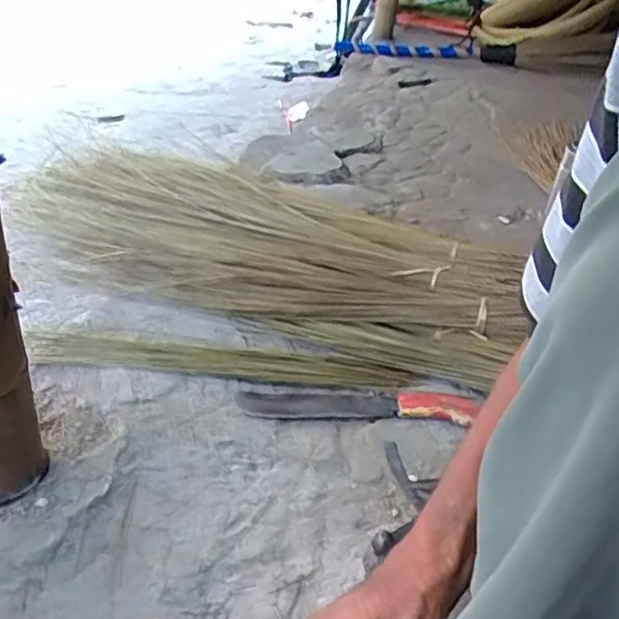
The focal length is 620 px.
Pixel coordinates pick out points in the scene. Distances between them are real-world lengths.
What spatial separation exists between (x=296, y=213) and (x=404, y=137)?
0.675 meters

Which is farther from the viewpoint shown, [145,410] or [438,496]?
[145,410]

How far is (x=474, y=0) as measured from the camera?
2.543 metres

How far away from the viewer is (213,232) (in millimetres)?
1022

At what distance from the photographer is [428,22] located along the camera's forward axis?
2.598 metres

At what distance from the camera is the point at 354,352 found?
862mm

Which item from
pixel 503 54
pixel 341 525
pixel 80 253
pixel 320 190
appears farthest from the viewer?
pixel 503 54

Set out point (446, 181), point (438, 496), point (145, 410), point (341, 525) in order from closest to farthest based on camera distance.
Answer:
point (438, 496), point (341, 525), point (145, 410), point (446, 181)

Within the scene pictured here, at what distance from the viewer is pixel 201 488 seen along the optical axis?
68.1 cm

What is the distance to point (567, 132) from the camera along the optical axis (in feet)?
5.515

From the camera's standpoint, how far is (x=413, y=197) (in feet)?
4.389

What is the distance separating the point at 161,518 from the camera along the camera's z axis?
0.647 m

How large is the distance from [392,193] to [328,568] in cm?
91.5

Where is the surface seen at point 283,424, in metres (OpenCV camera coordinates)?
(-0.033, 0.144, 0.774)

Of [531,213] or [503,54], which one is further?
[503,54]

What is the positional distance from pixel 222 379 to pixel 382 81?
1622 mm

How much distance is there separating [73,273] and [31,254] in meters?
0.100

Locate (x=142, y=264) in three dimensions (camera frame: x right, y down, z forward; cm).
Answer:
(-26.2, -7.0, 97.5)

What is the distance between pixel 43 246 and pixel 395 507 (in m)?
0.740

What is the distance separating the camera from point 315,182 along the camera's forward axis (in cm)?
135.7

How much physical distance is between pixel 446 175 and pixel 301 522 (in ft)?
3.402

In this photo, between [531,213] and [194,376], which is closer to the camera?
[194,376]

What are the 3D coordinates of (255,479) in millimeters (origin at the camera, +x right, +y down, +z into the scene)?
(-61, 193, 706)
